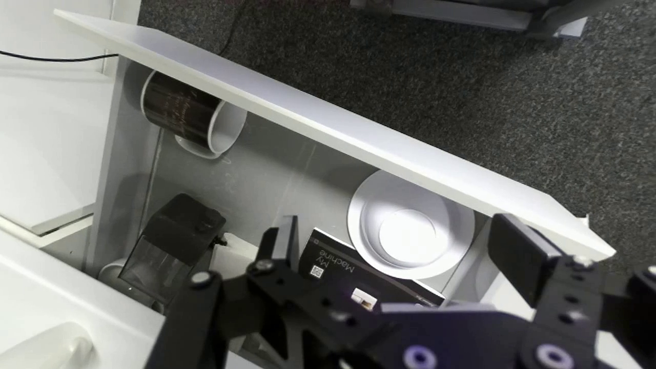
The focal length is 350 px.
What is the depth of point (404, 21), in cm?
105.1
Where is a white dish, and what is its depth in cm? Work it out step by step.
Location: (410, 225)
Edges: (349, 206), (462, 256)
Size in the image = √((462 - 349)² + (256 - 206)²) = 124 px
True size ≈ 16.4 cm
Distance = focal length × true size / size in the image = 350 × 16.4 / 124 = 46.3 cm
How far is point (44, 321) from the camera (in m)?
0.43
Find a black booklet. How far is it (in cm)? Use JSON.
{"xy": [353, 267], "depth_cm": 51.5}
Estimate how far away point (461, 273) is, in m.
0.48
